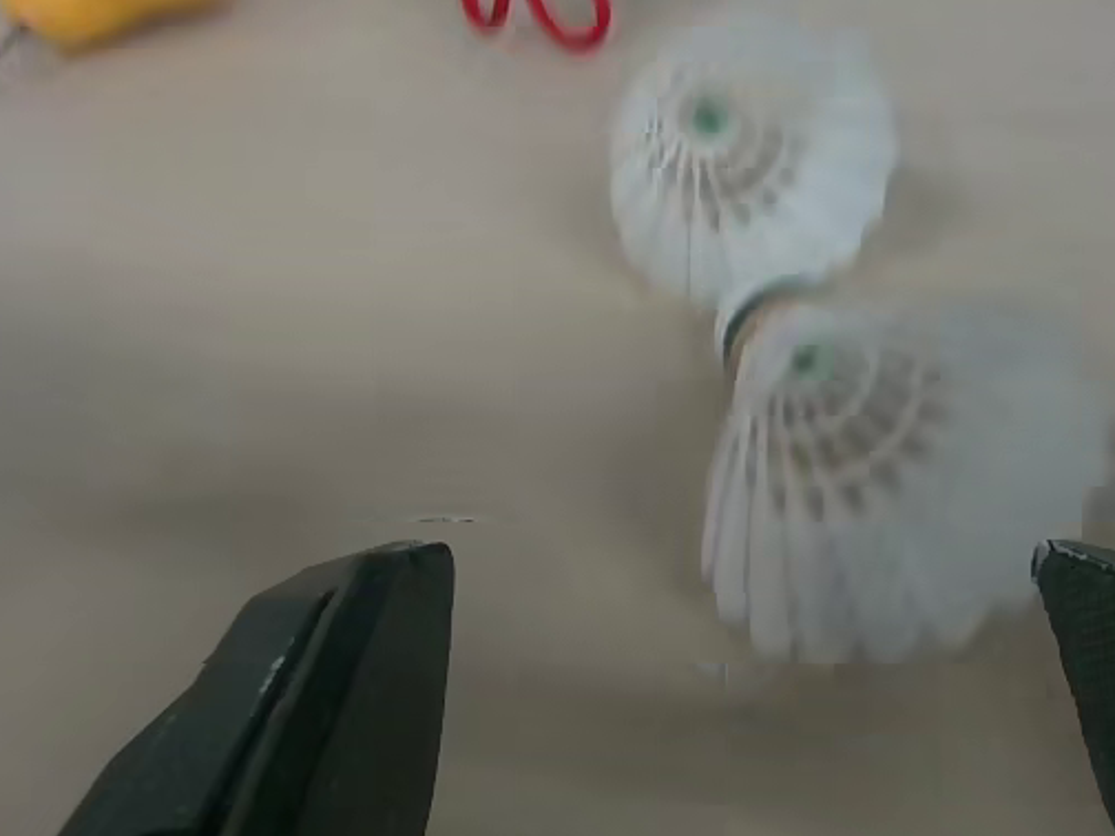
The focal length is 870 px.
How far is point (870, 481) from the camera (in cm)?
14.1
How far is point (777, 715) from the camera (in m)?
0.121
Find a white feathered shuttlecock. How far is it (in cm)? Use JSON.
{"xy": [901, 454], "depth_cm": 14.0}
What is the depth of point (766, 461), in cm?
14.9
